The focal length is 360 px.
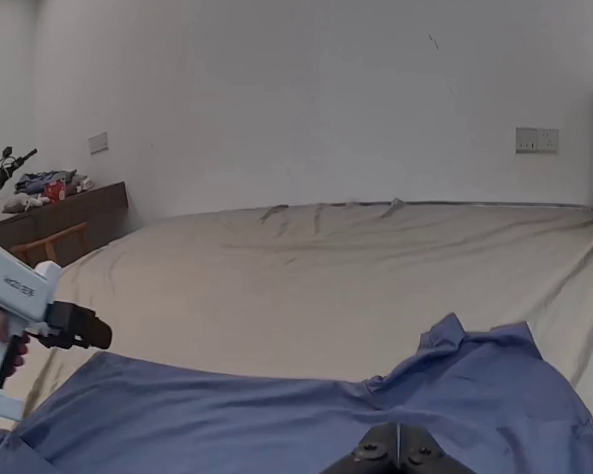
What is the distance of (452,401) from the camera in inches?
11.50

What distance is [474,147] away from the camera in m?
1.203

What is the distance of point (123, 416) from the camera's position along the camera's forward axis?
0.376 meters

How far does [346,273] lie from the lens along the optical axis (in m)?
0.704

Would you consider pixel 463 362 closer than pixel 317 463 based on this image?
No

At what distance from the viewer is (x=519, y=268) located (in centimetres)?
58.8

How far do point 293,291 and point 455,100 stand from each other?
1000mm

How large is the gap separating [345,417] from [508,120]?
1.255 metres

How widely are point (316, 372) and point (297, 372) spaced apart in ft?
0.078

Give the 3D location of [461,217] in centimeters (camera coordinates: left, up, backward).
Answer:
(-50.6, 6.8, -101.9)

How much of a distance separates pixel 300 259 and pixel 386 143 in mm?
722

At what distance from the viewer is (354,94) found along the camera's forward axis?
1.326m

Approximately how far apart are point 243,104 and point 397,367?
1397 mm

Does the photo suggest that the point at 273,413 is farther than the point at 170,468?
Yes

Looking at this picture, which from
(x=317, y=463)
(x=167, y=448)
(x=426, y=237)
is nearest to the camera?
(x=317, y=463)

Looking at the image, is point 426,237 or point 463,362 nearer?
point 463,362

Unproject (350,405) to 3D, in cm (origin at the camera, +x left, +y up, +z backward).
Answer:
(-4.9, -17.2, -33.5)

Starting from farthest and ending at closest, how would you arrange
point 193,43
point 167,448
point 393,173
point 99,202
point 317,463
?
1. point 99,202
2. point 193,43
3. point 393,173
4. point 167,448
5. point 317,463

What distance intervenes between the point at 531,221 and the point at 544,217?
64 mm

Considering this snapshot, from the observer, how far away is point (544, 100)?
104.5 centimetres

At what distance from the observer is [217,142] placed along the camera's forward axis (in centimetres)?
159.8

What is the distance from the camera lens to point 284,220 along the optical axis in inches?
50.35

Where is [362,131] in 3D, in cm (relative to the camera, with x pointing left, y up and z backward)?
(-24.1, 41.5, -135.3)
